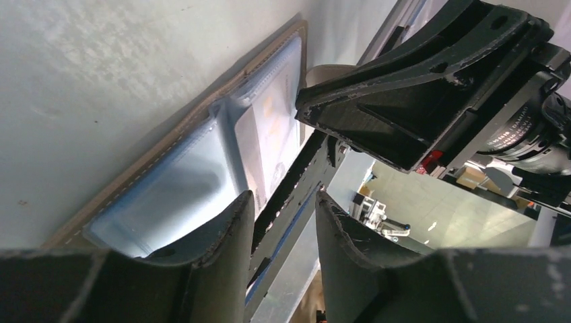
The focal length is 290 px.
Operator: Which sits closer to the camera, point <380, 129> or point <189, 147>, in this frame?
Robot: point <189, 147>
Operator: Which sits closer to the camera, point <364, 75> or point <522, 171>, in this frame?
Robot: point <364, 75>
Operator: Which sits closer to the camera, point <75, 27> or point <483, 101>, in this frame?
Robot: point <75, 27>
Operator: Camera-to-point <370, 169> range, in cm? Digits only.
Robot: 82.2
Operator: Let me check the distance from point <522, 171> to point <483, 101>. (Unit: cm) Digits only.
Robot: 13.7
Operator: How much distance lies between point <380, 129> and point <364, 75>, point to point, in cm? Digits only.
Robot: 3.5
